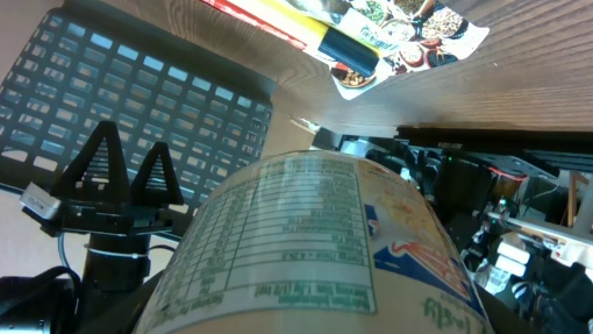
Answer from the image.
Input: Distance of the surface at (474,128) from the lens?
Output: Around 15.5 in.
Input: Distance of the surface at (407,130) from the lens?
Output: Around 21.3 in.
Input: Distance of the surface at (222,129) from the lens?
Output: Around 23.1 in.
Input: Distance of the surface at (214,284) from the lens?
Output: Around 2.5 in.
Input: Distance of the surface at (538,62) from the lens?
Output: Around 8.4 in.
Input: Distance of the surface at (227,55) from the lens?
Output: Around 21.7 in.
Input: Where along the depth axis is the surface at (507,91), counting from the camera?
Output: 10.7 in, roughly.
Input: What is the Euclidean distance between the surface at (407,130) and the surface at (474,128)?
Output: That's roughly 5.9 in.
